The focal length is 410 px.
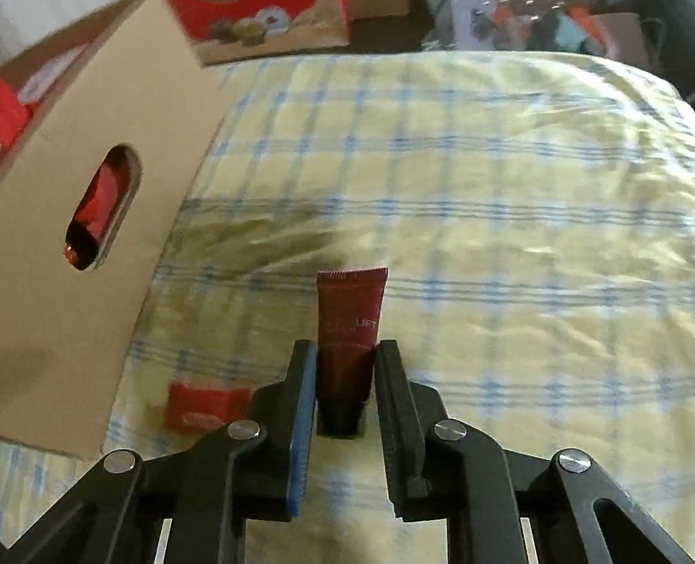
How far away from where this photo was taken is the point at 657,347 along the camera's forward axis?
151 mm

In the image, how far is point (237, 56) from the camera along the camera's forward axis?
0.613 meters

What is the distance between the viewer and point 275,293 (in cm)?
20.1

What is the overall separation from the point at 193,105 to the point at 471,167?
17.4 cm

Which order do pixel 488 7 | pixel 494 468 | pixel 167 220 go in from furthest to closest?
pixel 488 7 > pixel 167 220 > pixel 494 468

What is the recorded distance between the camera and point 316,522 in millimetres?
149

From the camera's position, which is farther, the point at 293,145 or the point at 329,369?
the point at 293,145

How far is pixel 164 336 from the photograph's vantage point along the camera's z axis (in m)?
0.201

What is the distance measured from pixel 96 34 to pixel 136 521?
263mm

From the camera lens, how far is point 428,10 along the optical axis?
0.603 m

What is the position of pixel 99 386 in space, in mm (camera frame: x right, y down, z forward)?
(-125, 56, 176)

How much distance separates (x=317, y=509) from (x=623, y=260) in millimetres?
184

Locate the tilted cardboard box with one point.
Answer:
(42,284)

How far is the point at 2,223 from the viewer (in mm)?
115

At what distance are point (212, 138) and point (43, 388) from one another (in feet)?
0.629

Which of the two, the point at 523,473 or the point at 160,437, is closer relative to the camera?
the point at 523,473

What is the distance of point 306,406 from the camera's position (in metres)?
0.096

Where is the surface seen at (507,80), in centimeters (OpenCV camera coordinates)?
(11.0, -13.6, 24.0)
